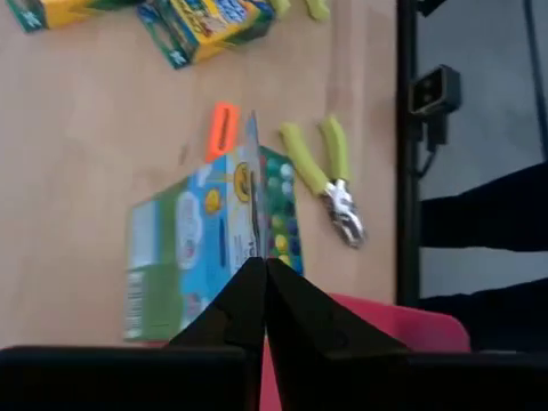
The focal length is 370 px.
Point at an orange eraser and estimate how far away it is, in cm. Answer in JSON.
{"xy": [225, 126], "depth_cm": 33.6}
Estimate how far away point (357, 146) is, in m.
0.40
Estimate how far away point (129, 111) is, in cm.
32.1
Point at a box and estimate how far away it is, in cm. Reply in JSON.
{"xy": [196, 27], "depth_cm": 33.2}
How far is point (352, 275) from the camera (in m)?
0.35
